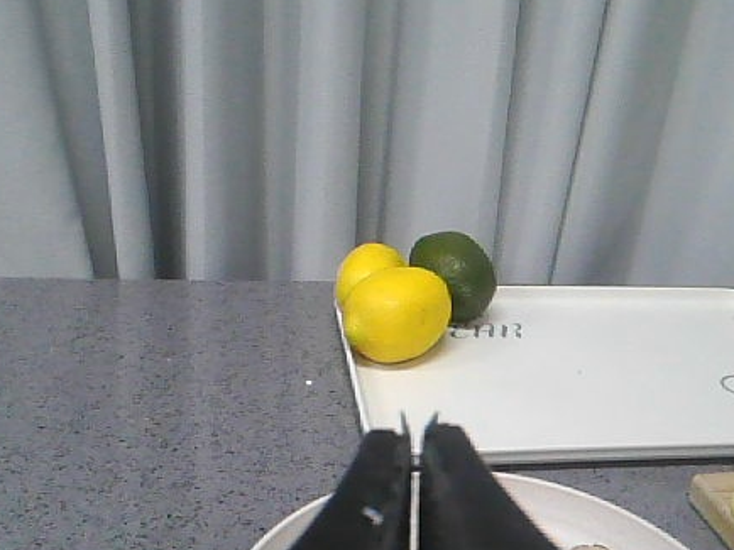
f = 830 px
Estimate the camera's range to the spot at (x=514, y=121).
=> Maybe 73.0 centimeters.
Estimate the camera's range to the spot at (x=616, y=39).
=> Maybe 70.2 centimeters.
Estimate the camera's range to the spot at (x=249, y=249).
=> Maybe 77.4 centimeters.
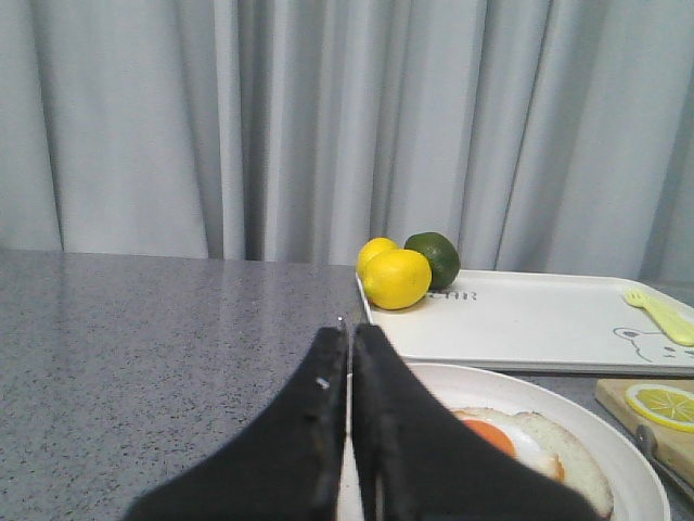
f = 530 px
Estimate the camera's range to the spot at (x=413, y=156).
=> Maybe 74.0 centimeters.
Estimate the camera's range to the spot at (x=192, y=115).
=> Maybe 71.9 centimeters.
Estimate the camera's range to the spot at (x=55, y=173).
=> Maybe 71.6 centimeters.
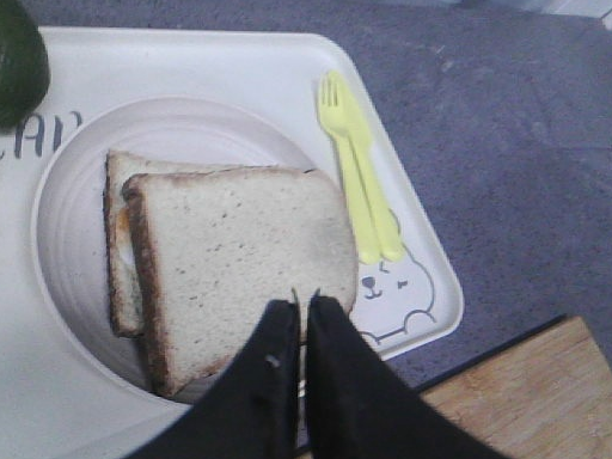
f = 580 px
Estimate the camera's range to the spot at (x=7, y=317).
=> Maybe 29.6 centimeters.
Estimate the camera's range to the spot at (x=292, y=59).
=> Maybe 47.6 centimeters.
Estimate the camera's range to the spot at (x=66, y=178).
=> Maybe 34.1 centimeters.
